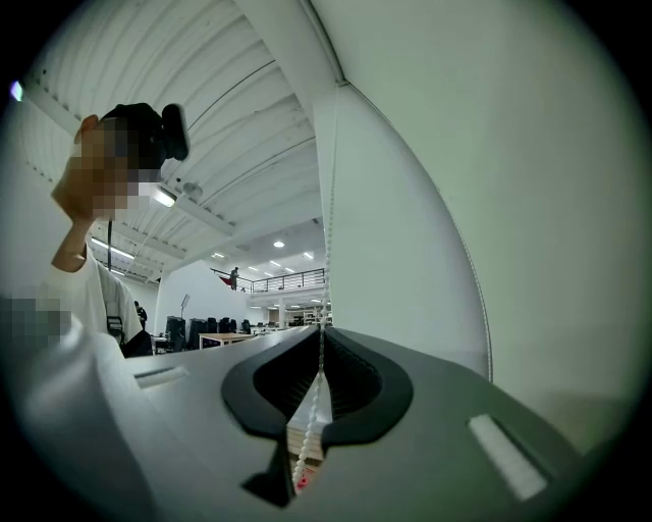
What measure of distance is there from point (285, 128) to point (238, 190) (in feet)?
2.996

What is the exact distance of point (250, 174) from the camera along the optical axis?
1.409 m

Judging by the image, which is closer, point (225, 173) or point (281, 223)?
point (225, 173)

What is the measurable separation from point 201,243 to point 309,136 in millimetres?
2581

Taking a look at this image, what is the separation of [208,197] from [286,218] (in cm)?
105.3

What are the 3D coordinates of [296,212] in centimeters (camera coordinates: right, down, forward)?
(-36.3, -57.4, 182.6)

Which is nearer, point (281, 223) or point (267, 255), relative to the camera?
point (281, 223)

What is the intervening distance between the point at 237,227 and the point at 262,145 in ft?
4.439

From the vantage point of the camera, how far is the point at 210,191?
148.5 cm

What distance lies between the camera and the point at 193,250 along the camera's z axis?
7.995ft

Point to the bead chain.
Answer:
(318, 393)

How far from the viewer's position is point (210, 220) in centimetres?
181.2

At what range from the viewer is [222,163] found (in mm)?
1215

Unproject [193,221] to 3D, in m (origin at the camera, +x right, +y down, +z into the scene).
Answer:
(-2.048, -0.575, 1.885)

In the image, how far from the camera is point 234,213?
1.923 meters

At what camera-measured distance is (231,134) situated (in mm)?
972

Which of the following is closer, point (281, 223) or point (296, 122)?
point (296, 122)

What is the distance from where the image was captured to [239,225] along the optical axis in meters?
2.100
